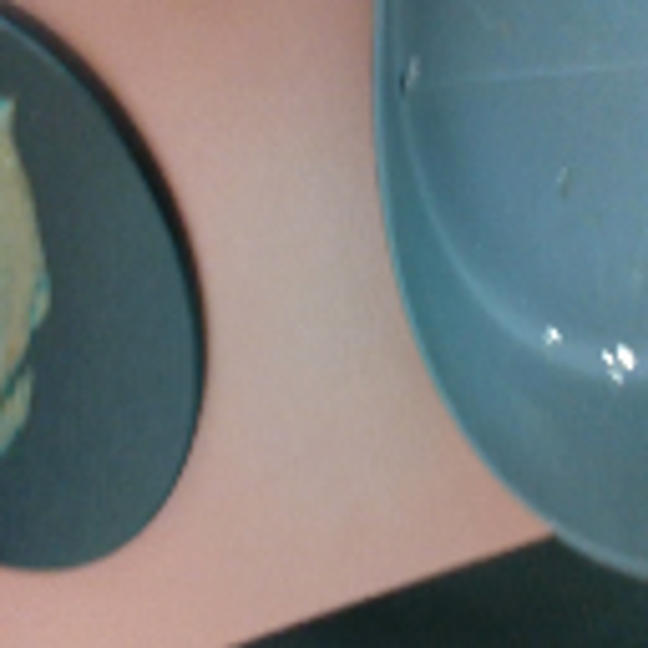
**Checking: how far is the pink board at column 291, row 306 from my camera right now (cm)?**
Approx. 15.7 centimeters.

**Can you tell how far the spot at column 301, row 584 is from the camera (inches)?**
Approx. 7.2 inches.

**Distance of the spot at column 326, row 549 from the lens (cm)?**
Approx. 18.0 centimeters.

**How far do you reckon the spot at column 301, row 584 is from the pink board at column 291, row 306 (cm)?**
Approx. 6.7 centimeters.

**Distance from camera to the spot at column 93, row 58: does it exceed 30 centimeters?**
Nope.

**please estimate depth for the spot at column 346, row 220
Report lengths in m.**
Approx. 0.151 meters.

